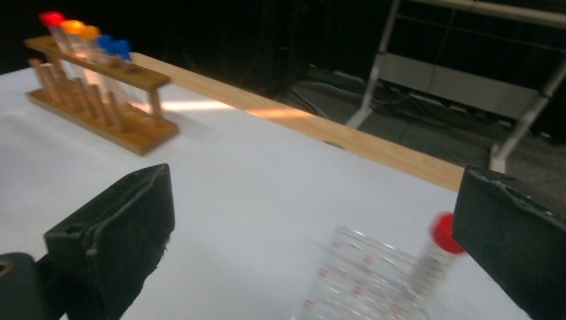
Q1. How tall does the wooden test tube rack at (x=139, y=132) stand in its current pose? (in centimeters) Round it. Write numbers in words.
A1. nine centimetres

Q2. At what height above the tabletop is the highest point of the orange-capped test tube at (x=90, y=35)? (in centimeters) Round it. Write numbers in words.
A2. twelve centimetres

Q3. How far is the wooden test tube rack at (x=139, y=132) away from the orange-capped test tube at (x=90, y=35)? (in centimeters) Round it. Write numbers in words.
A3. thirteen centimetres

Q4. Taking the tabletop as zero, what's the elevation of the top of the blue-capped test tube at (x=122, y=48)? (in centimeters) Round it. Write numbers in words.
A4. twelve centimetres

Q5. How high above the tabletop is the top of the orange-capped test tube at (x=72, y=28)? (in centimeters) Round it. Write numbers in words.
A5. thirteen centimetres

